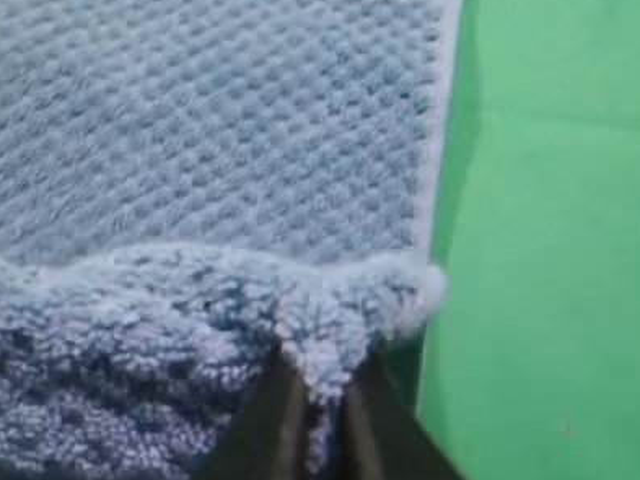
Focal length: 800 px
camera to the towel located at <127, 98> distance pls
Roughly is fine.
0.27 m

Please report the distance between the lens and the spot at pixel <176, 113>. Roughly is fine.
0.26 m

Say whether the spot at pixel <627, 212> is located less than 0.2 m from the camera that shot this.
no

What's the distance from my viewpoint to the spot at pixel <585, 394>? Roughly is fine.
0.27 m

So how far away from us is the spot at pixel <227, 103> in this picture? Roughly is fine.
0.26 m

